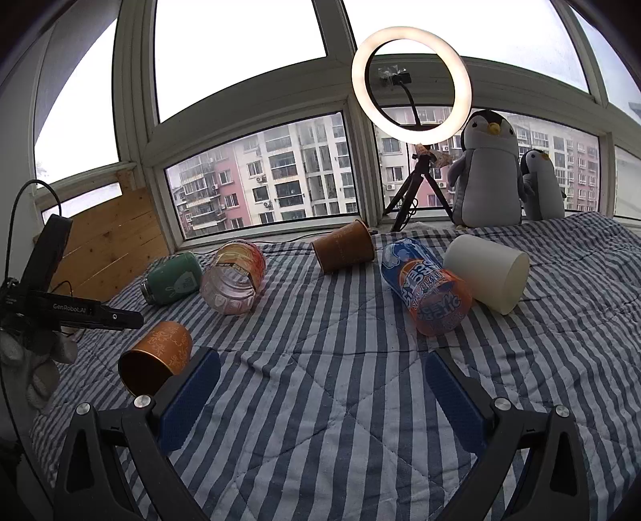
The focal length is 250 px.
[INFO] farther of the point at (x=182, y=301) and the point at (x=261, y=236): point at (x=261, y=236)
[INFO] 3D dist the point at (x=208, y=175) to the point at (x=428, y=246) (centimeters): 69.5
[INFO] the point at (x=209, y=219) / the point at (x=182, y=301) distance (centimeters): 46.4
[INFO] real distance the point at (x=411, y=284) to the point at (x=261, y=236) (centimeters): 56.1
